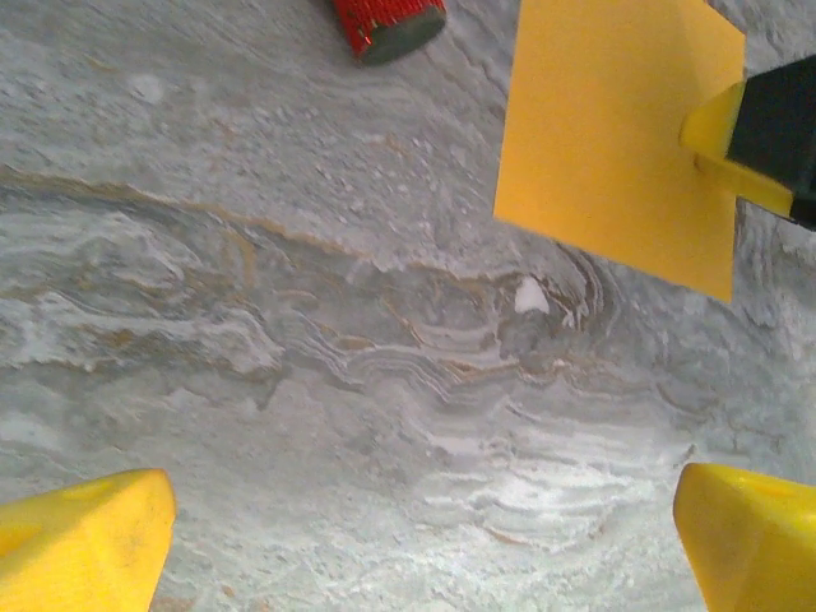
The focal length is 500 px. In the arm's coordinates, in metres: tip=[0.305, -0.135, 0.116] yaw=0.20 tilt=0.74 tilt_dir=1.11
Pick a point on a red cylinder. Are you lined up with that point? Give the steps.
Red cylinder: pixel (384, 28)
Where the gripper would land if lowered straight down: (283, 429)
Error right in the picture: about 0.023 m
Error up in the picture: about 0.144 m
Picture right, in the arm's axes = (cos(yaw), sin(yaw)) = (cos(0.20), sin(0.20)) = (0.980, 0.199)
Picture up, in the arm's axes = (-sin(yaw), cos(yaw)) = (-0.199, 0.980)
Move = error right * picture right + error up * picture up = 0.023 * (0.980, 0.199) + 0.144 * (-0.199, 0.980) = (-0.006, 0.146) m
Target = tip + move = (0.305, -0.135) + (-0.006, 0.146) = (0.299, 0.011) m
Length of the move = sqrt((-0.006)^2 + 0.146^2) = 0.146 m
Lined up (within 0.02 m)? 0.146 >= 0.02, so no
